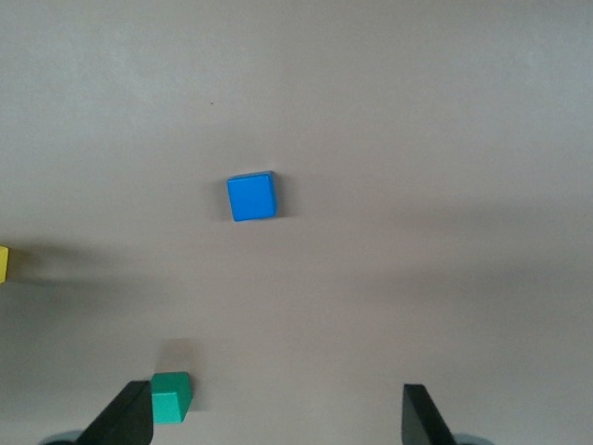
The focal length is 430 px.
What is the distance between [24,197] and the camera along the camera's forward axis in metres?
0.554

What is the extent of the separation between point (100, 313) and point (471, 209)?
0.517 metres

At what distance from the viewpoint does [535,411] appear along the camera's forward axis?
1.970 ft

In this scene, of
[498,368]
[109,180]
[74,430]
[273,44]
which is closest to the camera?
[273,44]

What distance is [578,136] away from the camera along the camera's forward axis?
515 mm

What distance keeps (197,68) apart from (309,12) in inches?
5.74

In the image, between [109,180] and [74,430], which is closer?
[109,180]

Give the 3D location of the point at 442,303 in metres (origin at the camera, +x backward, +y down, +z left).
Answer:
(-0.568, 0.110, -0.199)

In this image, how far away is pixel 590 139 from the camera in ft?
1.691

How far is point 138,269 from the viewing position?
572 millimetres

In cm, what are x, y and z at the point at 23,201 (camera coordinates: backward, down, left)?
(-55.6, -2.7, 35.1)

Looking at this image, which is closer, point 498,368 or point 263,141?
point 263,141

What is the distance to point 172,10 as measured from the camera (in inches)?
19.67

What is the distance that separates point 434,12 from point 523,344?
0.450m

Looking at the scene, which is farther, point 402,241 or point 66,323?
point 66,323

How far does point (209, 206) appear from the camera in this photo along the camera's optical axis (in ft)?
1.804

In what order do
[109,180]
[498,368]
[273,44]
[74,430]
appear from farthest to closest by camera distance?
[74,430] > [498,368] > [109,180] > [273,44]

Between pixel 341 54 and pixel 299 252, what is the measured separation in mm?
248

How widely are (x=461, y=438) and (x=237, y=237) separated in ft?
1.469

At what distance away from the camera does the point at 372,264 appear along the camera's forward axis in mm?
560

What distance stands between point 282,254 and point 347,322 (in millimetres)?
130

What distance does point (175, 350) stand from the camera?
598mm

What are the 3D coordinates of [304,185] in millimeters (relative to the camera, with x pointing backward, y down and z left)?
(-540, -46, -10)
